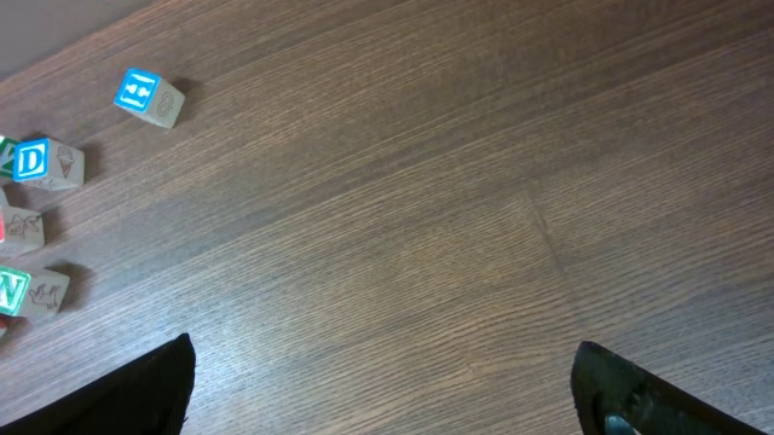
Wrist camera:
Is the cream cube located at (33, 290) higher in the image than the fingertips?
Yes
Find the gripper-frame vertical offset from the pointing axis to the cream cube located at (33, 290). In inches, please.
3.6 inches down
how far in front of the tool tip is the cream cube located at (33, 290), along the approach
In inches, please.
Approx. 6.1 inches
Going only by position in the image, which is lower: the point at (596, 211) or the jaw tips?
The jaw tips
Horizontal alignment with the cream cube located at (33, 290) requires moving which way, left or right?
Left
